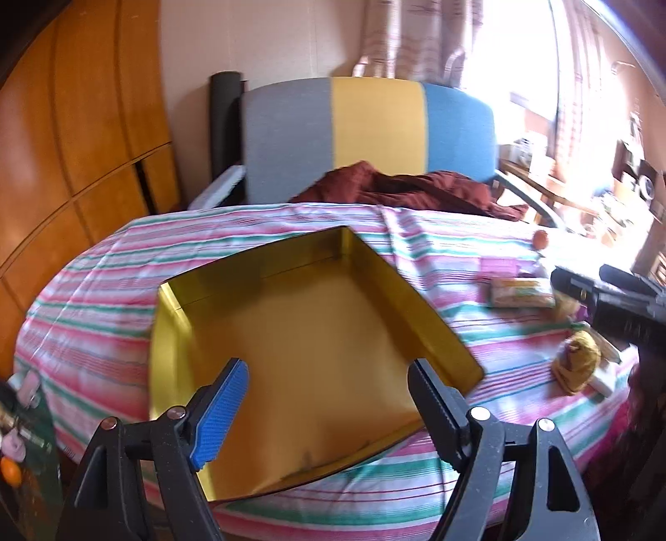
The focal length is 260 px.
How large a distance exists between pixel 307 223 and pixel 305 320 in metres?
0.238

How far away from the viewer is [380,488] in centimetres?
15.9

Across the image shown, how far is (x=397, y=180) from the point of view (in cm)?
63.2

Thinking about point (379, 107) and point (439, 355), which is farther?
point (379, 107)

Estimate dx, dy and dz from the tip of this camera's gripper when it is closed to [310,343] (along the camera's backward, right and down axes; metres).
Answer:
(-0.146, -0.018, 0.023)

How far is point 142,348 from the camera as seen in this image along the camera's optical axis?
274 mm

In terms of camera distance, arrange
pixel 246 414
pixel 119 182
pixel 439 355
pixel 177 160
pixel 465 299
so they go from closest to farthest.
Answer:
pixel 246 414 → pixel 439 355 → pixel 465 299 → pixel 119 182 → pixel 177 160

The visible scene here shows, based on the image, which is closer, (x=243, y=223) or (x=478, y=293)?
(x=478, y=293)

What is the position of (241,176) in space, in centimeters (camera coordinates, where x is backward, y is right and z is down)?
(-93.6, -35.3, -47.2)

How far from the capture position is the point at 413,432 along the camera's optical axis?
15.2 cm

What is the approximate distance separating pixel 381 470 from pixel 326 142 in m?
1.035

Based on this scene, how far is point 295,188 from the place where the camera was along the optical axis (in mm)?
1000

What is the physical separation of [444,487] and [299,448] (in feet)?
0.437

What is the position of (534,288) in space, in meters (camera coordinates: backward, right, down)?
(-0.271, 0.289, -0.004)

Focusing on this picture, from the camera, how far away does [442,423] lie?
0.245 feet

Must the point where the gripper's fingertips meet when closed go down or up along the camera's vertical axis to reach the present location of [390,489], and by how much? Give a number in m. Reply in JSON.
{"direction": "down", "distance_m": 0.127}

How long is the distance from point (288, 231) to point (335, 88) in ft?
2.564

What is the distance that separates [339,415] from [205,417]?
0.168 meters

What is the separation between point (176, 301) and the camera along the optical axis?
315 millimetres

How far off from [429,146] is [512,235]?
0.625 metres

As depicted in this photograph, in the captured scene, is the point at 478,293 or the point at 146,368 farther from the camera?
the point at 478,293

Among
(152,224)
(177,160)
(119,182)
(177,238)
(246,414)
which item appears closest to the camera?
(246,414)

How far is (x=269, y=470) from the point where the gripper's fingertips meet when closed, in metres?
0.137

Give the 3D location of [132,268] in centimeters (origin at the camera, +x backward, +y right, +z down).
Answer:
(-41.7, -40.4, -4.7)

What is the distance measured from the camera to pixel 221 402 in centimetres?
8.5

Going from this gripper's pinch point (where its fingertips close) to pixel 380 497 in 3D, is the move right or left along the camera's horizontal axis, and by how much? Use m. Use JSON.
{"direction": "right", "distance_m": 0.043}

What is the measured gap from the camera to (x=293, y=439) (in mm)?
199
